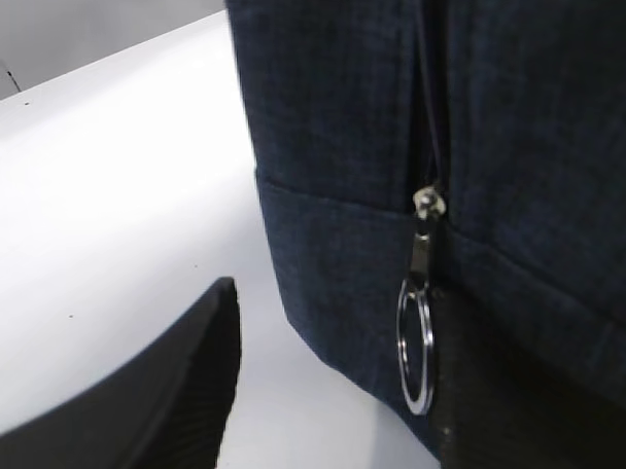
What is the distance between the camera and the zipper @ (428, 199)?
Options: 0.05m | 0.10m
0.10m
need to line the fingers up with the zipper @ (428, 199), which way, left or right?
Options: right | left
right
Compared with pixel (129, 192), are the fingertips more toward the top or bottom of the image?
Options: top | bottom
bottom
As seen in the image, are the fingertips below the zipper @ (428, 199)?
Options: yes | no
yes
